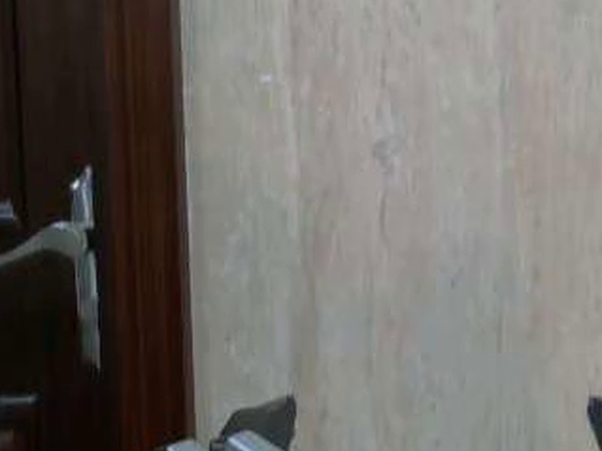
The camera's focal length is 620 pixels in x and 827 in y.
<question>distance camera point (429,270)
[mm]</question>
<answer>478 millimetres.</answer>
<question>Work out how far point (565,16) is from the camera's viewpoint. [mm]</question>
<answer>443 millimetres.</answer>
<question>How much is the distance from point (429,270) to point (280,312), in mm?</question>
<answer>122 millimetres.</answer>
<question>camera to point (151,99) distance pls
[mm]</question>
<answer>482 millimetres.</answer>
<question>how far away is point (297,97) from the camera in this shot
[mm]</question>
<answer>483 millimetres.</answer>
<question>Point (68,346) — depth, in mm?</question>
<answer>641 millimetres.</answer>
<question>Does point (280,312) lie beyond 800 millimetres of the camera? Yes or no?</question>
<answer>No.</answer>
